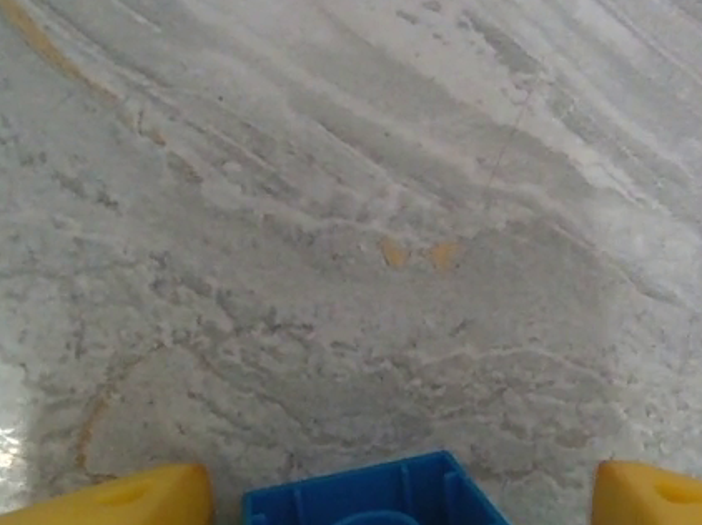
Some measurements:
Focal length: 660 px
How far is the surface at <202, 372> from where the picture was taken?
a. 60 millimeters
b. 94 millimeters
b

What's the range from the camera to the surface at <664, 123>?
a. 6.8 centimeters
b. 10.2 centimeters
b

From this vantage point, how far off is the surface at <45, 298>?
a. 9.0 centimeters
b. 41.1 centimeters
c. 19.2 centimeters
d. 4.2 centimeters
a

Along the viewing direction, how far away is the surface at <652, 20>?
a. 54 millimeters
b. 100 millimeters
b

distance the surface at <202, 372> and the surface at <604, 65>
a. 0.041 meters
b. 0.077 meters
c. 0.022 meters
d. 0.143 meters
b

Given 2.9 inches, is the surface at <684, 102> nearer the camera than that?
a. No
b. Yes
a

